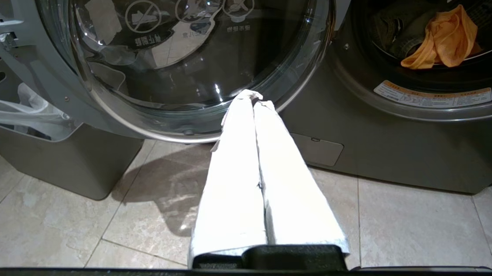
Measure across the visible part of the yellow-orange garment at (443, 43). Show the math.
True size ≈ 10.9 cm
Endpoints: (425, 31), (465, 58)
Size in pixels = √((465 - 425)² + (58 - 31)²) = 48 px
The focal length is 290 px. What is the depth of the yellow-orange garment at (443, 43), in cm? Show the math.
Distance from the camera = focal length · true size / size in pixels = 290 · 10.9 / 48 = 65.9 cm
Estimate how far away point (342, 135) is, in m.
0.790
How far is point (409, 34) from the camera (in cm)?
69.8
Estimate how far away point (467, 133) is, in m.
0.693
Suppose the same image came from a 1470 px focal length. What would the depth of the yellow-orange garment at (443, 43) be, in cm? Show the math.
Distance from the camera = focal length · true size / size in pixels = 1470 · 10.9 / 48 = 333.8 cm
